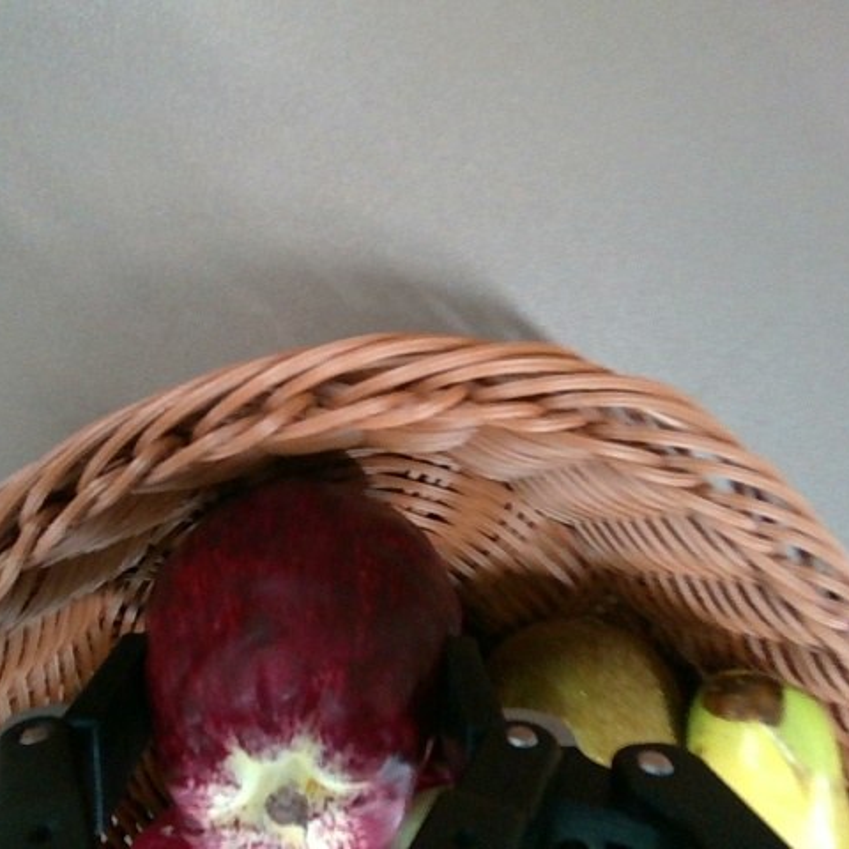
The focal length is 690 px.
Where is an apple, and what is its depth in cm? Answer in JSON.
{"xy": [299, 655], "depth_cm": 12.0}
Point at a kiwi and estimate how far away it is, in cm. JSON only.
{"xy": [582, 671], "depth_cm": 16.9}
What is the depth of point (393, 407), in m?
0.125
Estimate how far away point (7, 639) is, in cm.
15.5
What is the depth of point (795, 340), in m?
0.201
